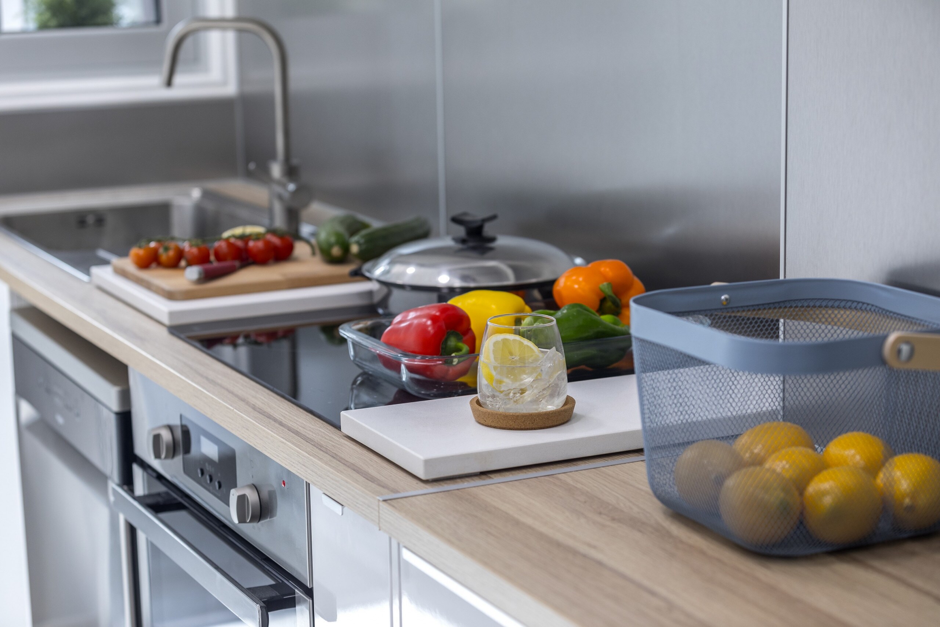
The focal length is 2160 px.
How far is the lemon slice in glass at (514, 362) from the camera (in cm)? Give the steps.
Endpoints: (481, 356), (543, 356)
True size: about 5.9 cm
Apparent size = 543 - 481 = 62 px
Depth = focal length * true size / apparent size = 2160 * 5.9 / 62 = 205.5 cm
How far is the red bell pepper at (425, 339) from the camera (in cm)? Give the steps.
Endpoints: (380, 339), (475, 339)
True size: about 9.7 cm
Apparent size = 475 - 380 = 95 px
Depth = focal length * true size / apparent size = 2160 * 9.7 / 95 = 220.5 cm
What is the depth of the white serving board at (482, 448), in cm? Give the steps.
Endpoints: (343, 431), (638, 395)
True size: about 28.1 cm
Apparent size = sqrt((638 - 343)^2 + (431 - 395)^2) = 297 px
Depth = focal length * true size / apparent size = 2160 * 28.1 / 297 = 204.4 cm
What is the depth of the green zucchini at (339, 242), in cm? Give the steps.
Endpoints: (355, 216), (324, 259)
True size: about 7.2 cm
Apparent size = sqrt((355 - 324)^2 + (259 - 216)^2) = 53 px
Depth = focal length * true size / apparent size = 2160 * 7.2 / 53 = 293.4 cm
